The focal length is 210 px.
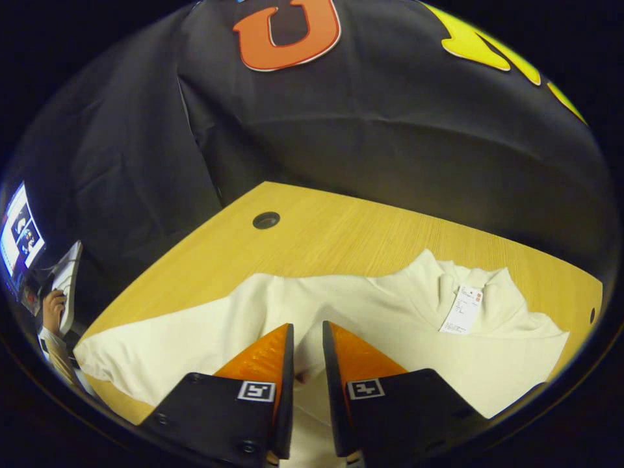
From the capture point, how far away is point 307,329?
200 mm

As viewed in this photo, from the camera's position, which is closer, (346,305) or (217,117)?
(346,305)

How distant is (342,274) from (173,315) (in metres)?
0.25

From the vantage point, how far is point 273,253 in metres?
0.32

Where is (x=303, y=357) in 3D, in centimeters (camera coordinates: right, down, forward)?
(-0.7, 13.1, 16.5)

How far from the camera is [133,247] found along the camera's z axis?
0.60 meters

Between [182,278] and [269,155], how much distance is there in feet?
1.25

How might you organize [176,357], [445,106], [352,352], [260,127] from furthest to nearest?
[260,127]
[445,106]
[176,357]
[352,352]

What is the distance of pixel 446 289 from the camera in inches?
8.25

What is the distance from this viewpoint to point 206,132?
0.53 meters

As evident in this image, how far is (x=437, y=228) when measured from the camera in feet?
1.06

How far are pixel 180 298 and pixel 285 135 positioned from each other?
1.383 feet

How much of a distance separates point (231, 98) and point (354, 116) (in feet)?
1.12

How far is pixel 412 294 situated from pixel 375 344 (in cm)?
8.2

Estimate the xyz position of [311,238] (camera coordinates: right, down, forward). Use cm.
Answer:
(0.0, 0.9, 33.9)

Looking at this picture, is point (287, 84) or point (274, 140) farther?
point (274, 140)

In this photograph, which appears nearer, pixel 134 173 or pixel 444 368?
pixel 444 368

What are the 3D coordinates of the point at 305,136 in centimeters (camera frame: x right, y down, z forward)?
(-1.2, -23.4, 39.6)

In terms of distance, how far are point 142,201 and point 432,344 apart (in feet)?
2.77

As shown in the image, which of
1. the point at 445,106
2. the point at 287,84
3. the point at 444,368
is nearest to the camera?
the point at 444,368

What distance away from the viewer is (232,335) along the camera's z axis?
0.19 metres

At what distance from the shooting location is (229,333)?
0.642 ft

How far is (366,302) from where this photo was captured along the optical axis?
220 millimetres
